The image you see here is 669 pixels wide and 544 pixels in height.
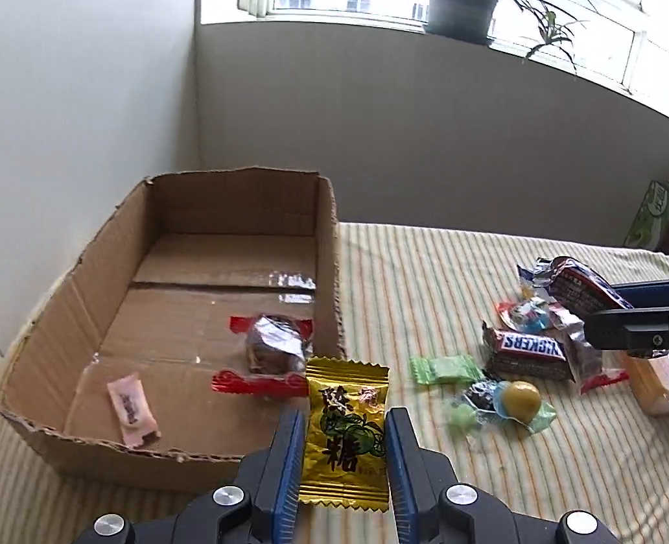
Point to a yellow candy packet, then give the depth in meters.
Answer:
[346, 437], 0.109 meters

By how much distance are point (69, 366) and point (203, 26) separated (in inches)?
25.68

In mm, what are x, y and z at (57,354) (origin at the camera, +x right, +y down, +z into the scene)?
(-164, 44, 190)

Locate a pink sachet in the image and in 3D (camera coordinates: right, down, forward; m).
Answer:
(132, 408), at (-0.117, 0.076, 0.199)

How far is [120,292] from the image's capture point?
27.6cm

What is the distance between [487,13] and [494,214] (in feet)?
1.50

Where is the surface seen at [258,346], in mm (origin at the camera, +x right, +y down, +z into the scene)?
(-40, 39, 206)

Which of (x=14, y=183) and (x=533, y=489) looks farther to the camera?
(x=14, y=183)

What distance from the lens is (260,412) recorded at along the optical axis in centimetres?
21.4

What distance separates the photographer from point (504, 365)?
25.1 centimetres

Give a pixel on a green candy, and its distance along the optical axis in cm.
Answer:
[443,369], 25.0 cm

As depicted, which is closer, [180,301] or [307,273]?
[180,301]

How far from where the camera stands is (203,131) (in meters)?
0.73

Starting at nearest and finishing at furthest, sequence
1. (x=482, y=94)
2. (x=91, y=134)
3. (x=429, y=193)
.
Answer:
(x=91, y=134), (x=482, y=94), (x=429, y=193)

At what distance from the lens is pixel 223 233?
35.9 centimetres

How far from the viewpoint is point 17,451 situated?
0.552 feet

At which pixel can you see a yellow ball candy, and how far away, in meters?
(521,399), 0.218 meters

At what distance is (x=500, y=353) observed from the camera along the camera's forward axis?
0.25 m

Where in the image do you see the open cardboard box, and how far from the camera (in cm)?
[93,288], 23.9 cm

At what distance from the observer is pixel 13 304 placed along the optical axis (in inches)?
9.06

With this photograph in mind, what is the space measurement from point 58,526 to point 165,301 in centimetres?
17.9

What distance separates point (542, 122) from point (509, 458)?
2.515 feet

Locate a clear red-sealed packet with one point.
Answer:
(275, 347)
